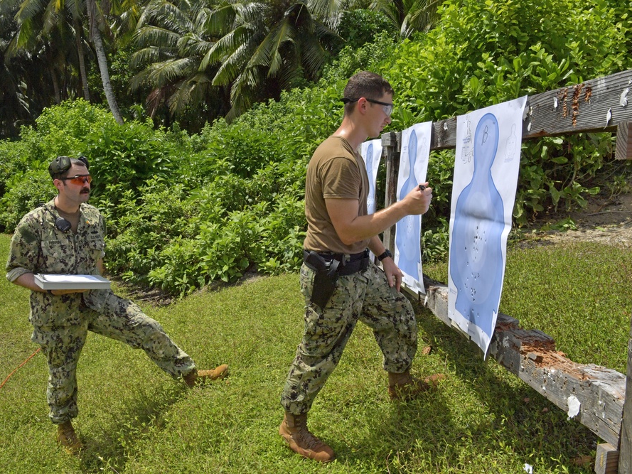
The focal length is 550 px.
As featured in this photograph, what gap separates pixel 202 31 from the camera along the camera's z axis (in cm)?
2297

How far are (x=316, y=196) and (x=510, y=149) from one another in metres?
1.00

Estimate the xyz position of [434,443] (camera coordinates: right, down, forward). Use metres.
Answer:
(0.67, 1.17, 3.11)

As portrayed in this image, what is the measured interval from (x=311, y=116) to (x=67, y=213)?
5.91 meters

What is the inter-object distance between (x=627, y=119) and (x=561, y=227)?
4895 mm

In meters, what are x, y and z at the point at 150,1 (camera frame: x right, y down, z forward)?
(-8.61, -12.26, 28.43)

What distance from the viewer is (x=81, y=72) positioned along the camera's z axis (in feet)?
104

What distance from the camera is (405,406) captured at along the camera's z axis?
347 centimetres

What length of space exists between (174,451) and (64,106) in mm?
15756

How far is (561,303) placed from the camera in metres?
4.48

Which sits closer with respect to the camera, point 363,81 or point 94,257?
point 363,81

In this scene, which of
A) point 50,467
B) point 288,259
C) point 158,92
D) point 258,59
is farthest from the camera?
point 158,92

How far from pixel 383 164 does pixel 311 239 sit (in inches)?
178

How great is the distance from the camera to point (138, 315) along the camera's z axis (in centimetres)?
401

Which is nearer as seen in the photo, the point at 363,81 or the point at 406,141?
the point at 363,81

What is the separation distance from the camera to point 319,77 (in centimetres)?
1875

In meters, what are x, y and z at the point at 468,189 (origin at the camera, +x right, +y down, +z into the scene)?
(0.87, -0.27, 3.16)

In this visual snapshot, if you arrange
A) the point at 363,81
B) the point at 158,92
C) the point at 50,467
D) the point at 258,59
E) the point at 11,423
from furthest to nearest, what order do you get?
the point at 158,92
the point at 258,59
the point at 11,423
the point at 50,467
the point at 363,81

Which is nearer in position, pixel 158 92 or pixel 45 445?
pixel 45 445

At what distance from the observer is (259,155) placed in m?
10.4

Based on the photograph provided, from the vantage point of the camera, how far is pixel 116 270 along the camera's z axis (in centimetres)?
936

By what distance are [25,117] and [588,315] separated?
140 feet

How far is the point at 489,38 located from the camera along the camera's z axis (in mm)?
6661
